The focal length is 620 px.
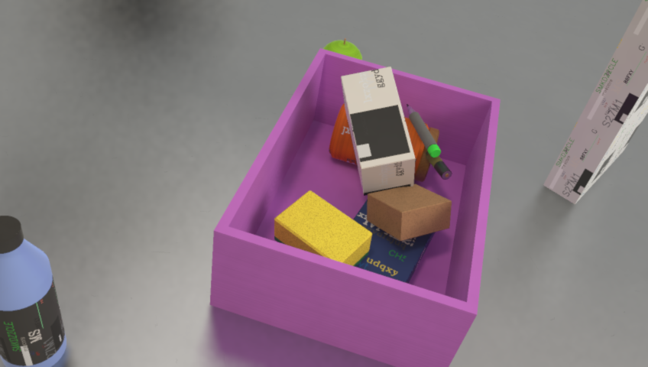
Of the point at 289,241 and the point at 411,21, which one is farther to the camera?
the point at 411,21

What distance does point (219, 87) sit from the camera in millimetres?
979

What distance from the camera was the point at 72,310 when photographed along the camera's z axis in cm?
64.9

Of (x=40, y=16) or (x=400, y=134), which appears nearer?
(x=400, y=134)

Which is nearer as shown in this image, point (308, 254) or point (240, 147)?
point (308, 254)

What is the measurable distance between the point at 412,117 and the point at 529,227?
22.2cm

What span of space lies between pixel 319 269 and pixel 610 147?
0.485 metres

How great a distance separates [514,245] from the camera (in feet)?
2.699

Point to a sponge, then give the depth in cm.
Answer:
[322,230], 67.6 cm

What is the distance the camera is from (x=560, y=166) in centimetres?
89.1

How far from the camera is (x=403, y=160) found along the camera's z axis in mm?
698

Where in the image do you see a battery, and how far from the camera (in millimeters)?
[439,166], 788 millimeters

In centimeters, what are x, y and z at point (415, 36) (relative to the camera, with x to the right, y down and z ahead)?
(17.6, -28.4, 120.2)

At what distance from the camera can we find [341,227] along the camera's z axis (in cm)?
68.0

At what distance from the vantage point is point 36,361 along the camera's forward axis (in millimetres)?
581

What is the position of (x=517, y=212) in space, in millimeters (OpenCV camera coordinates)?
(271, 41, 871)

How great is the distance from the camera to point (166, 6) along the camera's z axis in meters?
1.138

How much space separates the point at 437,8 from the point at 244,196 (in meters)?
0.833

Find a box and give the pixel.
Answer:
[378,131]

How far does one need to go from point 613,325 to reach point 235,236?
47.3 centimetres
